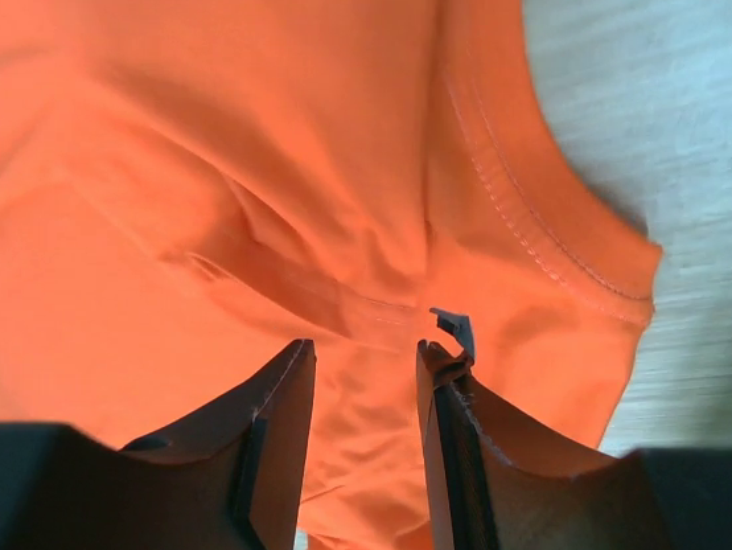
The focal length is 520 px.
Depth estimate for point column 583, row 110, please. In cm, please. Answer: 16.2 cm.
How far is point column 641, row 324 from point column 645, row 168? In cm, please. Answer: 5.2 cm.
How far is point column 645, row 168 from where the picture was taken? In cm, please. Answer: 16.7 cm.
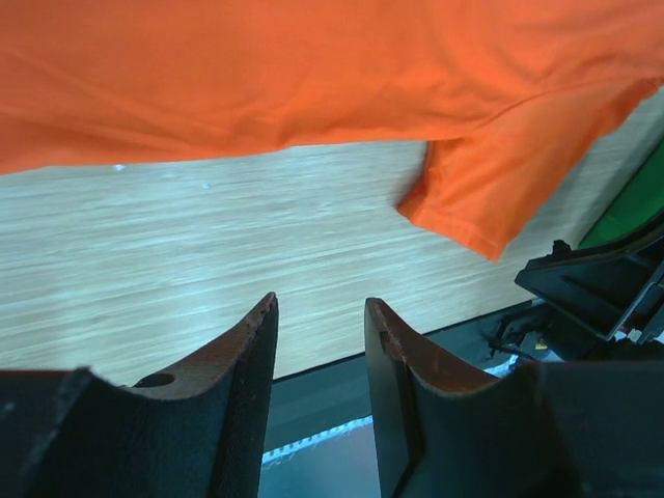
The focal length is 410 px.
Depth estimate for point column 389, row 299, please. In cm, please. Answer: 36.5 cm.
How far is point column 415, row 481 from point column 137, row 174? In cm, please. Answer: 19.9 cm.
How far is point column 415, row 481 from where the picture was taken? In cm, please. Answer: 7.3 cm.
